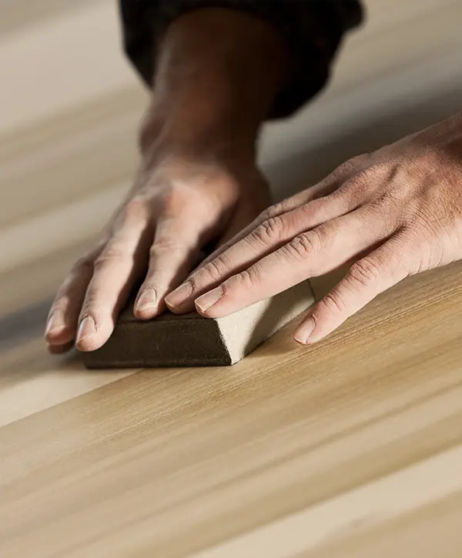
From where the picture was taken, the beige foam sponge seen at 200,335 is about 575 millimeters away.
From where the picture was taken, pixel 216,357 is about 580 millimeters away.
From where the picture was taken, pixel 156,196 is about 675 millimeters away.
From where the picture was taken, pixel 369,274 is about 568 millimeters away.
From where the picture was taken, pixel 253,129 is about 777 millimeters away.
